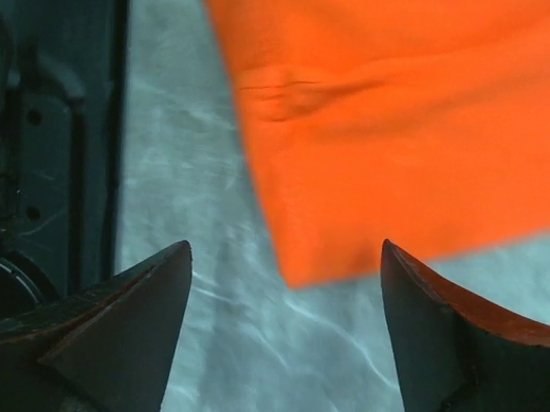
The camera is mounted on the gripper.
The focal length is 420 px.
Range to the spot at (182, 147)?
177 mm.
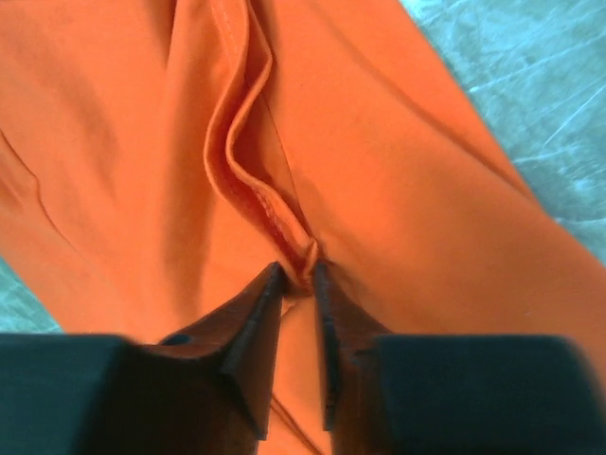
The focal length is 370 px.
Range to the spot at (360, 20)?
126 mm.
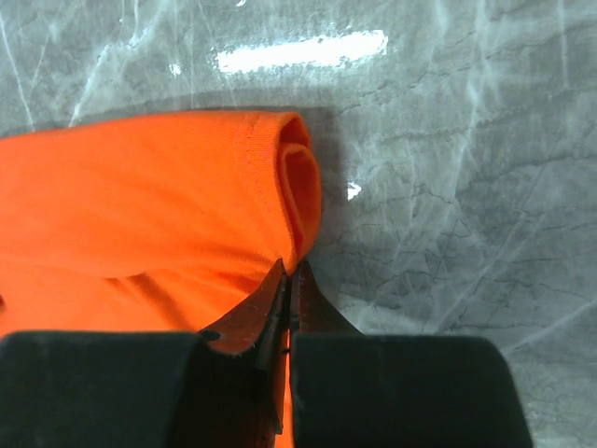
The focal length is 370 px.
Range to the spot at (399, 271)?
130 mm.
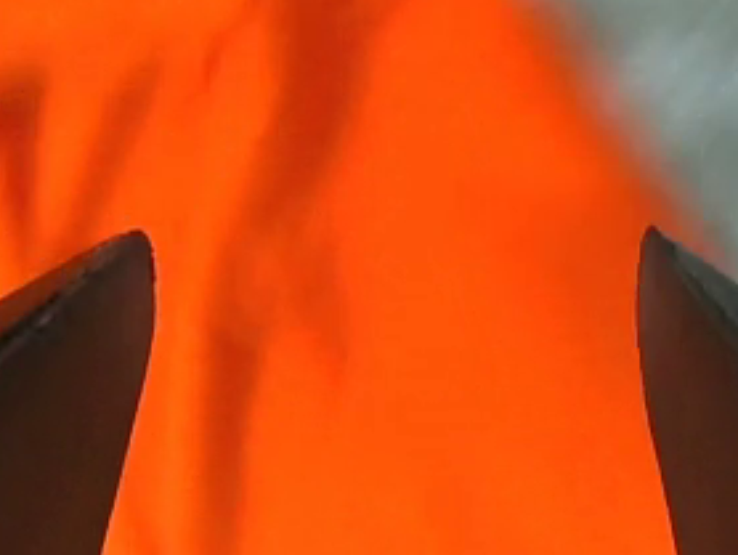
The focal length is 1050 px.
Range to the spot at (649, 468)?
223 mm.
